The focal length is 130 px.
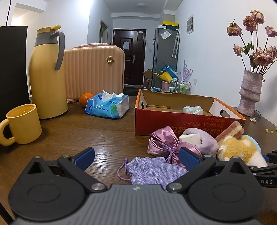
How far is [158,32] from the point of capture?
8.406 ft

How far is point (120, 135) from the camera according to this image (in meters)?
0.31

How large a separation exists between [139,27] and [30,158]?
4762 millimetres

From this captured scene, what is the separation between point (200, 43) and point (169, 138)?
1.86m

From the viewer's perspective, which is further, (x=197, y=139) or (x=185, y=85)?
(x=185, y=85)

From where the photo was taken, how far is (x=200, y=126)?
30.1 centimetres

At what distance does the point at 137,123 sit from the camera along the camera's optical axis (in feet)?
1.01

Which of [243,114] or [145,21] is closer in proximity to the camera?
[243,114]

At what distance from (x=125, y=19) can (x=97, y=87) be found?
450.5 centimetres

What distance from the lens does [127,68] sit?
14.821 feet

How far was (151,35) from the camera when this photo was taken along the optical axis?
398.0 centimetres

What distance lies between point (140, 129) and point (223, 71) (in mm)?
1225

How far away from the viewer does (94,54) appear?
0.46 metres

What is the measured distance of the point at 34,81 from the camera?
0.31 meters

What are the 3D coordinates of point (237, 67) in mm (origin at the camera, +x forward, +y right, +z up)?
(835, 839, 385)

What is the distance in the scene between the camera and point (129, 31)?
3.99m

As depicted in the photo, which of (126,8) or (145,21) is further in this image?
(145,21)

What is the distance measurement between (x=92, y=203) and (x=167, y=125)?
0.901ft

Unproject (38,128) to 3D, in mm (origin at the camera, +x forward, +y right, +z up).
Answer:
(266, -256, -39)

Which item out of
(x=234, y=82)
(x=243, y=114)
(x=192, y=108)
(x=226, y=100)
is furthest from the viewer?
(x=226, y=100)

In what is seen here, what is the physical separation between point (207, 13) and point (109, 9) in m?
3.40

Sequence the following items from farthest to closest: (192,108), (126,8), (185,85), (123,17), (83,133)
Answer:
(123,17)
(126,8)
(185,85)
(192,108)
(83,133)

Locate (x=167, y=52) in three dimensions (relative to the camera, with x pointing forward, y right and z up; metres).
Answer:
(2.738, 0.655, 1.359)
